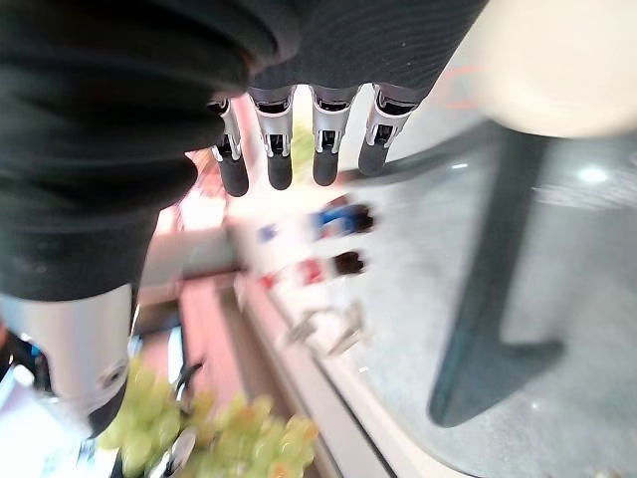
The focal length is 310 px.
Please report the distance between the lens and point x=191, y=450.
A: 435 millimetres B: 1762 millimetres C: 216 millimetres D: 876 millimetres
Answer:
C: 216 millimetres
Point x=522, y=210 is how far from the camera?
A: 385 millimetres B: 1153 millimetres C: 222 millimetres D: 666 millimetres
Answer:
A: 385 millimetres
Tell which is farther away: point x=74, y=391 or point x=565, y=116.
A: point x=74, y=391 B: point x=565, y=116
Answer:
B: point x=565, y=116
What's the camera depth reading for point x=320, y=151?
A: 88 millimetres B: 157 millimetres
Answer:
B: 157 millimetres
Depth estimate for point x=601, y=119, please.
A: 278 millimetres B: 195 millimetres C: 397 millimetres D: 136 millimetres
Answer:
A: 278 millimetres
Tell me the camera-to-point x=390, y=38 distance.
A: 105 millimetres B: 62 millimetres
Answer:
B: 62 millimetres
